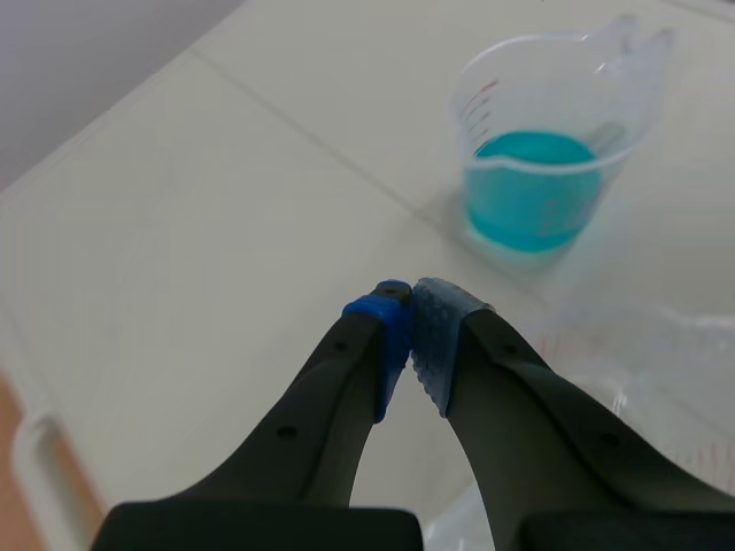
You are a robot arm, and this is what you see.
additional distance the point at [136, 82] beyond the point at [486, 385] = 0.46 m.
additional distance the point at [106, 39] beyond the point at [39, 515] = 0.23 m.
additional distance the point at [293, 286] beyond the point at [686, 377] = 0.07 m.
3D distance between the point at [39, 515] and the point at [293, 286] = 0.21 m.
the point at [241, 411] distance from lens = 0.26 m.
